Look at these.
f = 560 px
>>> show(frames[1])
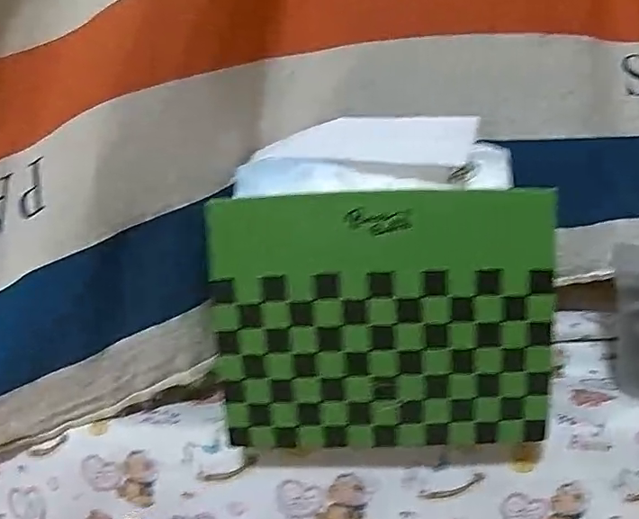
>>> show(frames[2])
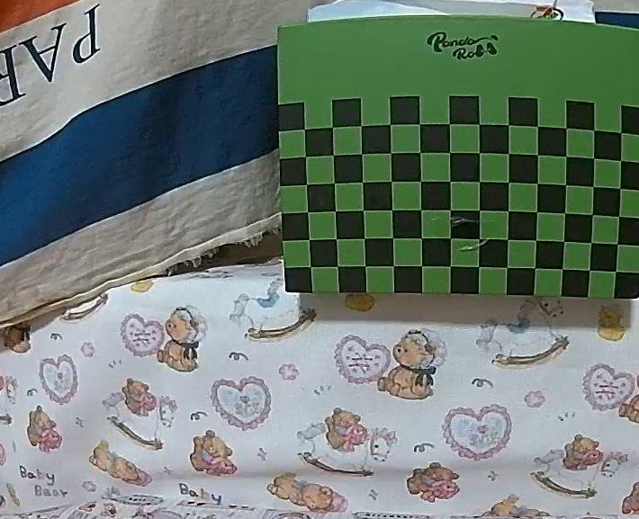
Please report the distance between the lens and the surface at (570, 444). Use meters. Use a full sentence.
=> The distance from the camera to the surface at (570, 444) is 0.265 meters.
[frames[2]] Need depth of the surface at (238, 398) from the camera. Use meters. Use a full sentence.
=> From where the picture was taken, the surface at (238, 398) is about 0.307 meters away.
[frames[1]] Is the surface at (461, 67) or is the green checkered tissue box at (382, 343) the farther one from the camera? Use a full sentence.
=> Between the surface at (461, 67) and the green checkered tissue box at (382, 343), the one lying at greater depth is the surface at (461, 67).
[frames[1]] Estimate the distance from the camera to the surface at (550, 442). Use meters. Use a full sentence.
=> Looking through the camera, the surface at (550, 442) is about 0.285 meters away.
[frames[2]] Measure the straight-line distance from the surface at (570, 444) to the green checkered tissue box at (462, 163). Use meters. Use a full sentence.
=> Measured point to point, the surface at (570, 444) and the green checkered tissue box at (462, 163) are 0.161 meters apart.
